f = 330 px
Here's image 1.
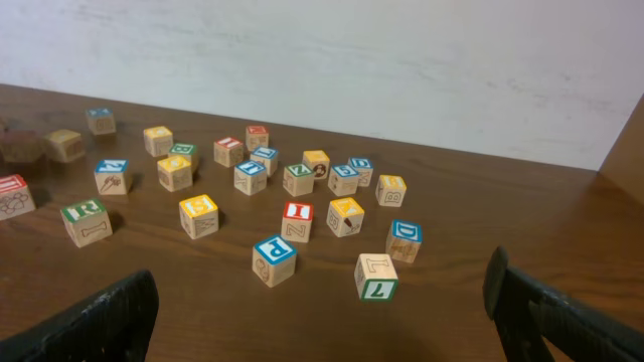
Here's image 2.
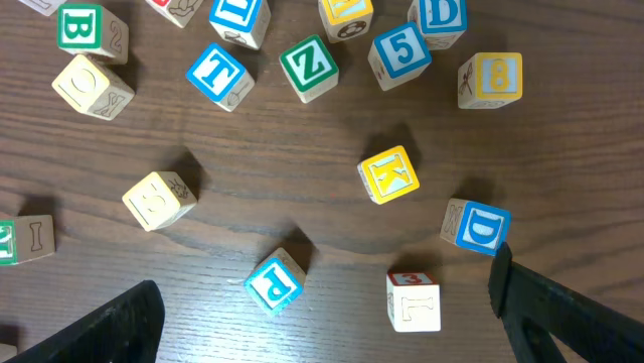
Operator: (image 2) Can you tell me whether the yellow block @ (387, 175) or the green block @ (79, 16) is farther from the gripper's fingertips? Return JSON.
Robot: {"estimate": "green block"}
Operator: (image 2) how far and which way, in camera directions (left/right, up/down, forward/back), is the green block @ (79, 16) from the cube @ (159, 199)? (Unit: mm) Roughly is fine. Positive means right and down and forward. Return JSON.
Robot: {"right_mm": -55, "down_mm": -123, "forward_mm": 1}
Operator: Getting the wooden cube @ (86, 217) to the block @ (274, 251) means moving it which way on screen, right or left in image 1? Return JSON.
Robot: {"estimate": "right"}
